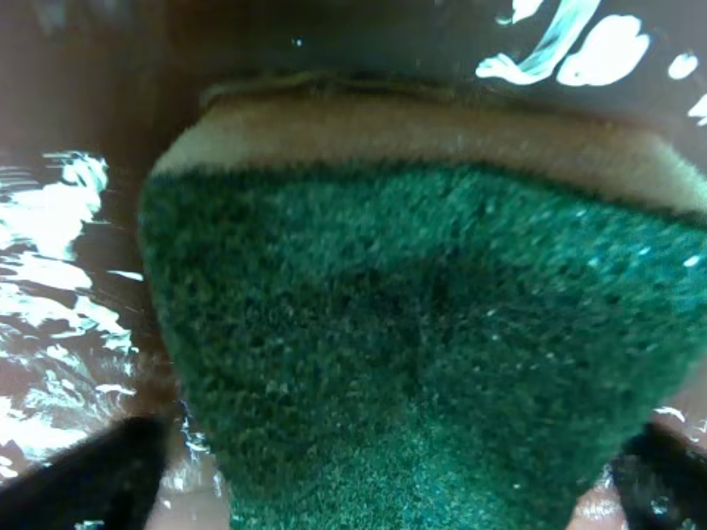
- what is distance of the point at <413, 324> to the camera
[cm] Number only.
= 5.7
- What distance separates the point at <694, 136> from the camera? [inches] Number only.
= 2.4
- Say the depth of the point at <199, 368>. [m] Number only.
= 0.063
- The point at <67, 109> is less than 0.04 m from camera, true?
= No.
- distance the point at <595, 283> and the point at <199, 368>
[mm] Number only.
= 50
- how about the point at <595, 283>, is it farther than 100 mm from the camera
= No.
